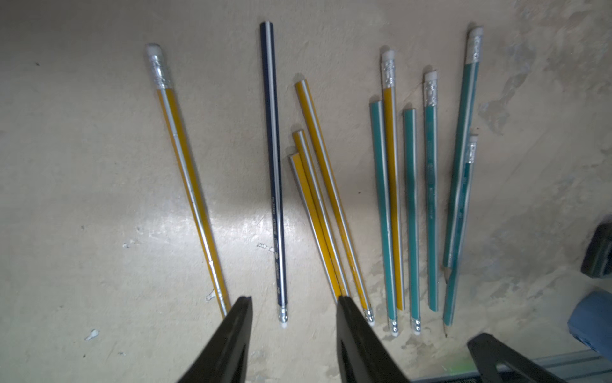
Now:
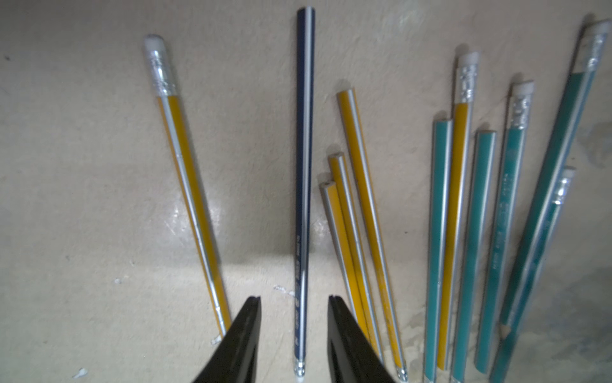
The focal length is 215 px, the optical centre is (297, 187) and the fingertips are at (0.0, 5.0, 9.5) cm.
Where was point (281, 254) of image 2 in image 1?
[260, 215]
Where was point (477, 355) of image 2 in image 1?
[430, 297]
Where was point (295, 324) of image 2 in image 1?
[276, 275]
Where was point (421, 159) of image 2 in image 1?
[364, 133]
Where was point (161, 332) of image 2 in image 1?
[163, 291]
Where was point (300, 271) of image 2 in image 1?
[277, 229]
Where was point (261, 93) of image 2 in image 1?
[237, 85]
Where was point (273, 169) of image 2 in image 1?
[250, 144]
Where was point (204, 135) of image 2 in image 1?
[194, 119]
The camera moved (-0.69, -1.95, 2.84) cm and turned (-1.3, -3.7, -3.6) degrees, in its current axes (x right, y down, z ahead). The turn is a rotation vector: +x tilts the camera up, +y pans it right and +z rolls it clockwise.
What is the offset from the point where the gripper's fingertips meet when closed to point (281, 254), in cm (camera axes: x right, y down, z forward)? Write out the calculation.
Match in image 1: (260, 215)
Lens distortion: small
Corrected for the turn = (260, 215) rotated by (1.3, 3.7, 3.6) degrees = (273, 208)
Parallax in y = 208 - 254 = -46 px
Pixels from centre = 208 - 187 = 21 px
Depth = (focal length * move down - pixels from centre * move ahead) / parallax = (215 * (-1.95) - 21 * 2.84) / (-46) = (-419.25 - 59.64) / (-46) = -478.89 / (-46) = 10.4 cm
Right of the camera ≈ -0.8 cm
Down from the camera ≈ 3.0 cm
From the fingertips = (right, down, depth) - fingertips = (-0.8, 3.0, 10.4) - (0.0, 5.0, 9.5) = (-0.8, -2.0, 0.9) cm
Between the fingers? no
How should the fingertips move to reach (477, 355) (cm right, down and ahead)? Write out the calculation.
Match in image 1: (430, 297)
Lens distortion: small
Corrected for the turn = (430, 297) rotated by (1.3, 3.7, 3.6) degrees = (441, 304)
Parallax in y = 304 - 355 = -51 px
Pixels from centre = 304 - 187 = 117 px
Depth = (focal length * move down - pixels from centre * move ahead) / parallax = (215 * (-1.95) - 117 * 2.84) / (-51) = (-419.25 - 332.28) / (-51) = -751.53 / (-51) = 14.7 cm
Right of the camera ≈ 12.4 cm
Down from the camera ≈ 10.8 cm
From the fingertips = (right, down, depth) - fingertips = (12.4, 10.8, 14.7) - (0.0, 5.0, 9.5) = (12.4, 5.8, 5.2) cm
Between the fingers? no
